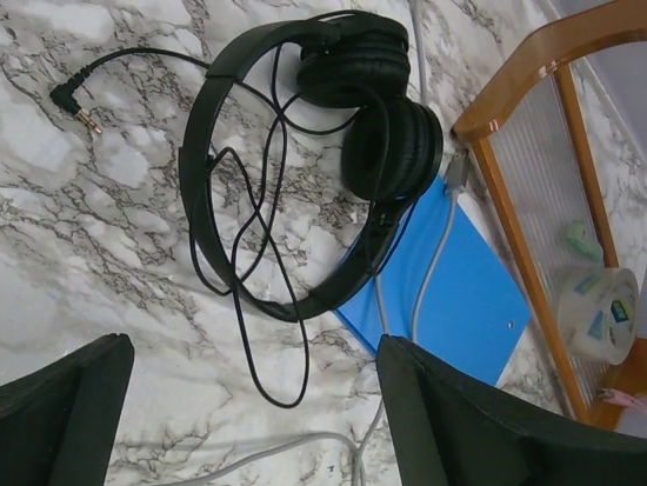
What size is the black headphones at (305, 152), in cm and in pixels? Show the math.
Actual size ≈ 17.5 cm
Endpoints: (261, 25), (355, 293)
Size in the image = √((355 − 261)² + (293 − 25)²) = 284 px
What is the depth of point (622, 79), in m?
0.595
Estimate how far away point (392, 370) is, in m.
0.133
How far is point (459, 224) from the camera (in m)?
0.410
